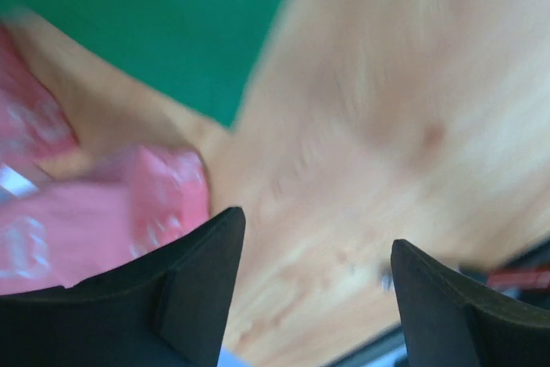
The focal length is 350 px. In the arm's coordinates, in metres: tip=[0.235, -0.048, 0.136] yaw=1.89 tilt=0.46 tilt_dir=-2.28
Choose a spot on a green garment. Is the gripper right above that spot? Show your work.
Green garment: pixel (184, 43)
Going straight down, the gripper lands at: (358, 146)
Gap right in the image ≈ -0.129 m
Gap up in the image ≈ 0.067 m
Image right, in the arm's axes = (cos(yaw), sin(yaw)) = (cos(1.89), sin(1.89)) = (-0.314, 0.949)
Image up, in the arm's axes = (-sin(yaw), cos(yaw)) = (-0.949, -0.314)
Move = gap right × image right + gap up × image up = -0.129 × (-0.314, 0.949) + 0.067 × (-0.949, -0.314) = (-0.023, -0.143) m
New position = tip + move = (0.235, -0.048) + (-0.023, -0.143) = (0.212, -0.191) m
Length of the move = √((-0.023)² + (-0.143)²) = 0.145 m
Lined up (within 0.02 m)? 0.145 ≥ 0.02, so no
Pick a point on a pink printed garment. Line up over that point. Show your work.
Pink printed garment: pixel (65, 234)
Going straight down, the gripper lands at: (358, 146)
Gap right in the image ≈ -0.160 m
Gap up in the image ≈ -0.035 m
Image right, in the arm's axes = (cos(yaw), sin(yaw)) = (cos(1.89), sin(1.89)) = (-0.314, 0.949)
Image up, in the arm's axes = (-sin(yaw), cos(yaw)) = (-0.949, -0.314)
Move = gap right × image right + gap up × image up = -0.160 × (-0.314, 0.949) + (-0.035) × (-0.949, -0.314) = (0.083, -0.141) m
New position = tip + move = (0.235, -0.048) + (0.083, -0.141) = (0.318, -0.189) m
Length of the move = √(0.083² + (-0.141)²) = 0.164 m
Lined up to begin with (within 0.02 m)? 0.164 ≥ 0.02, so no
